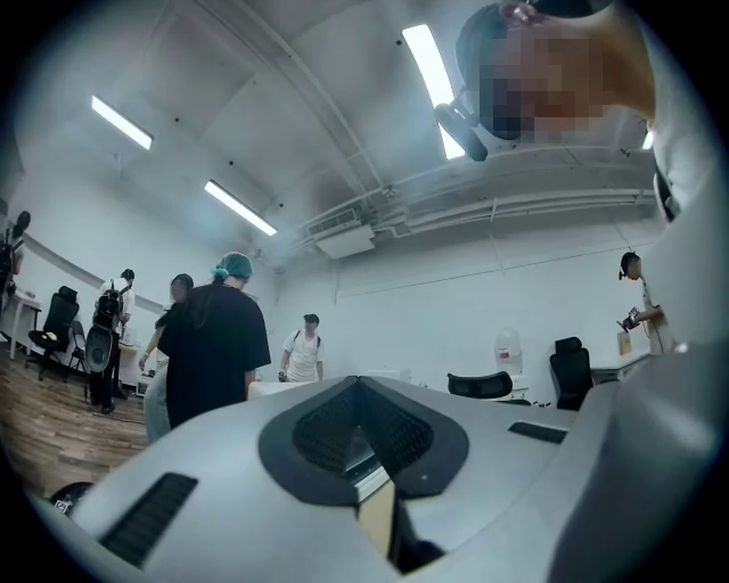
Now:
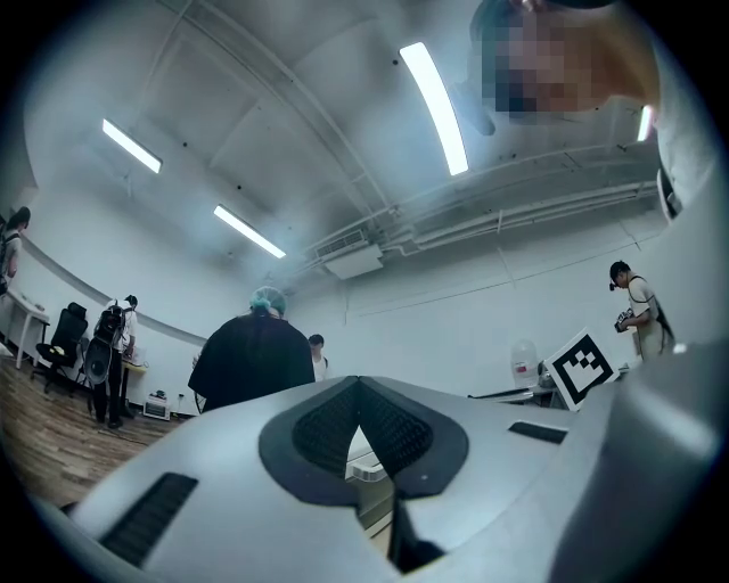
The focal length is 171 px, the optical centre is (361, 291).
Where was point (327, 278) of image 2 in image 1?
[318, 257]
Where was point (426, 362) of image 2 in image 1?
[412, 343]
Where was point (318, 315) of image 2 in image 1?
[308, 294]
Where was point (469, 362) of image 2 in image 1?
[454, 345]
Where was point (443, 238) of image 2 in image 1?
[436, 222]
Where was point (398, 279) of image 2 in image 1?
[389, 261]
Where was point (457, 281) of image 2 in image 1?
[447, 266]
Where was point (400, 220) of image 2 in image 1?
[394, 201]
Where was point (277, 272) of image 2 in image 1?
[268, 250]
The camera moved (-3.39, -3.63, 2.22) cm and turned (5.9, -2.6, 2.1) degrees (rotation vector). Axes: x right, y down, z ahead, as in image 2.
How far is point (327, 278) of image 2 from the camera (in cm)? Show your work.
Match in image 1: (318, 257)
Lens distortion: small
Corrected for the turn = (318, 257) rotated by (-5.9, 2.6, -2.1) degrees = (326, 277)
Parallax in x = 326 - 327 = -1 px, too small to triangulate
Depth: about 387.9 cm
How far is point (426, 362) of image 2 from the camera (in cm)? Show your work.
Match in image 1: (412, 343)
Lens distortion: small
Corrected for the turn = (412, 343) rotated by (-5.9, 2.6, -2.1) degrees = (425, 362)
Parallax in x = 425 - 426 = -1 px, too small to triangulate
Depth: about 212.3 cm
